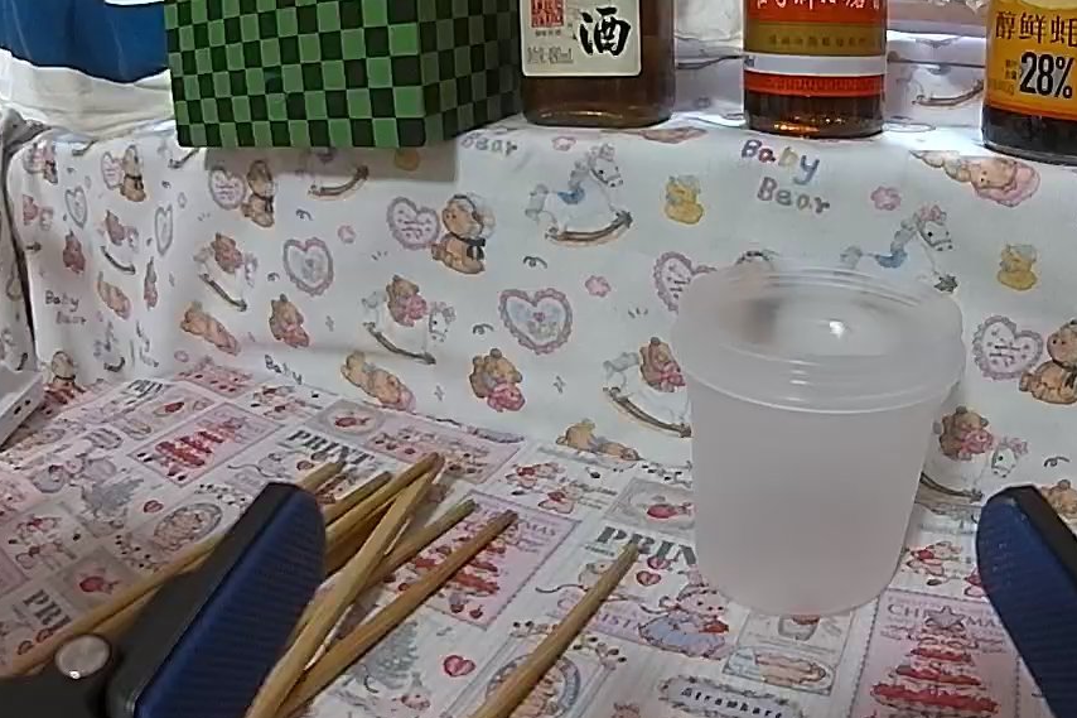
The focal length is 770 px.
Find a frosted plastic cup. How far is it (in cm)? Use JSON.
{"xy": [816, 379], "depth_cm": 21.2}
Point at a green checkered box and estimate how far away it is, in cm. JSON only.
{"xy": [339, 3], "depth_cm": 30.2}
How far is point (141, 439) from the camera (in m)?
0.339
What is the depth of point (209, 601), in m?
0.071
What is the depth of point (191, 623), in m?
0.067
